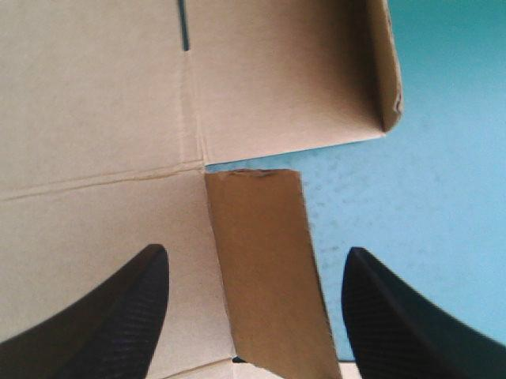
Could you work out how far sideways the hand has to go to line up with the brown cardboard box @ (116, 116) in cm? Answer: Left 7.1 cm.
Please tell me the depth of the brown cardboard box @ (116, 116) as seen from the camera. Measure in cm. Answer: 20.0 cm.
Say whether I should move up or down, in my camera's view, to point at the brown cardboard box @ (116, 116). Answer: Up.
